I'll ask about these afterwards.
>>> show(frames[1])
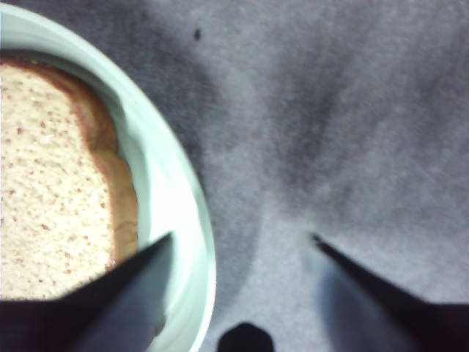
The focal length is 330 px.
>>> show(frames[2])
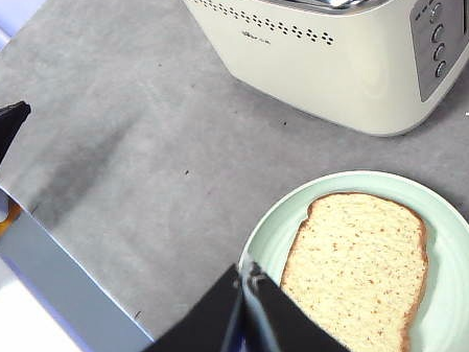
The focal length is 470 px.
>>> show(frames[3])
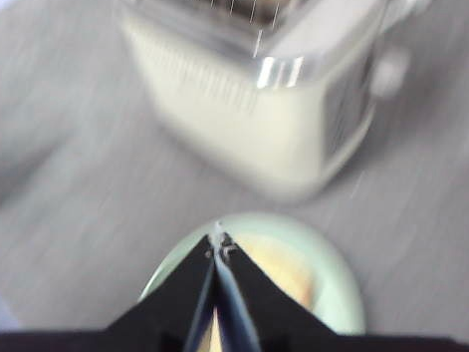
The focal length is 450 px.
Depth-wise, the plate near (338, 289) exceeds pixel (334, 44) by 7 cm.
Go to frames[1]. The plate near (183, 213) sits 15 cm from the camera.
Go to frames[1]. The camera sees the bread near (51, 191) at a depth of 15 cm.
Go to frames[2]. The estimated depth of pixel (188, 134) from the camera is 55 cm.
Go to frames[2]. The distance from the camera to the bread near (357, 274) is 38 cm.
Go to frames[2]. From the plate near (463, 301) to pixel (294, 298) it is 13 cm.
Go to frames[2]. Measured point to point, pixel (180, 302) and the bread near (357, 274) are 18 cm apart.
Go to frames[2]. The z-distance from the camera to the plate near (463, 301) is 35 cm.
